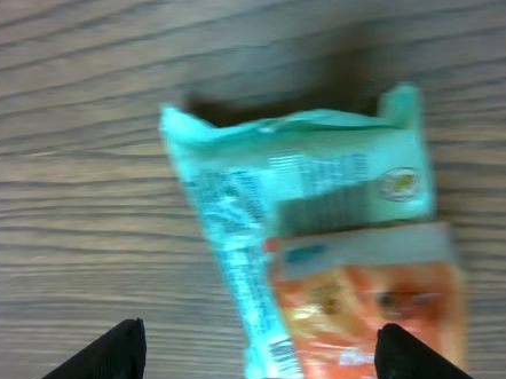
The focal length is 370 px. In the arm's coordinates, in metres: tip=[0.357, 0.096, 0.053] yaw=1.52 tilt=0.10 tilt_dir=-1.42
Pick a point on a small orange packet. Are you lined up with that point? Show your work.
Small orange packet: at (360, 279)
Where the gripper would land: (268, 300)
Offset right in the image ≈ 0.024 m
Offset up in the image ≈ 0.011 m
Image right, in the arm's axes = (cos(yaw), sin(yaw)) = (cos(1.52), sin(1.52)) = (0.051, 0.999)
Image up, in the arm's axes = (-sin(yaw), cos(yaw)) = (-0.999, 0.051)
Move = offset right × image right + offset up × image up = 0.024 × (0.051, 0.999) + 0.011 × (-0.999, 0.051) = (-0.010, 0.025) m
New position = tip + move = (0.357, 0.096) + (-0.010, 0.025) = (0.347, 0.121) m
Length of the move = √((-0.010)² + 0.025²) = 0.027 m
Lined up (within 0.02 m)? 0.027 ≥ 0.02, so no
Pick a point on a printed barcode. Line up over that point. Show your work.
Printed barcode: at (281, 348)
Where the gripper would land: (268, 300)
Offset right in the image ≈ 0.003 m
Offset up in the image ≈ -0.044 m
Image right, in the arm's axes = (cos(yaw), sin(yaw)) = (cos(1.52), sin(1.52)) = (0.051, 0.999)
Image up, in the arm's axes = (-sin(yaw), cos(yaw)) = (-0.999, 0.051)
Move = offset right × image right + offset up × image up = 0.003 × (0.051, 0.999) + (-0.044) × (-0.999, 0.051) = (0.044, 0.001) m
New position = tip + move = (0.357, 0.096) + (0.044, 0.001) = (0.401, 0.097) m
Length of the move = √(0.044² + 0.001²) = 0.044 m
Already lined up (within 0.02 m)? 0.044 ≥ 0.02, so no
